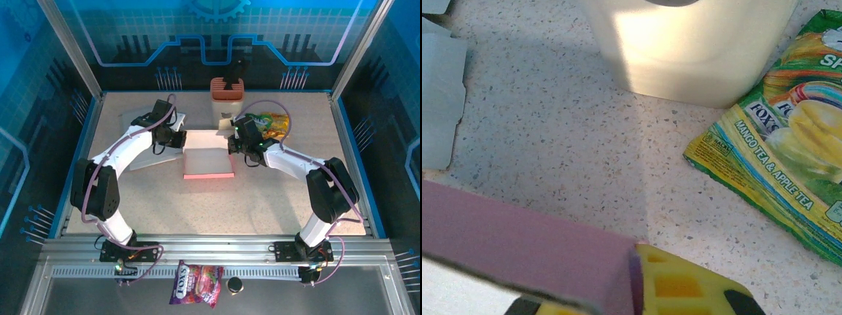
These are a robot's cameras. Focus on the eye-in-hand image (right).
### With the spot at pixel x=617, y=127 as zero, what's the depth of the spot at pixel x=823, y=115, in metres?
Around -0.057m

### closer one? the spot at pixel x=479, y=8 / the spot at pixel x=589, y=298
The spot at pixel x=589, y=298

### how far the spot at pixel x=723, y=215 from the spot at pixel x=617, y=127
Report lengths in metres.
Around 0.104m

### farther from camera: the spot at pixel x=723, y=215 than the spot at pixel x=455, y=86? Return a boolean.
False

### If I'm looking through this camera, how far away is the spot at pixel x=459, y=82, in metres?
Around 0.260m

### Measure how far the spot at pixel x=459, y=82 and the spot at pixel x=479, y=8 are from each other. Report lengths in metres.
Around 0.098m

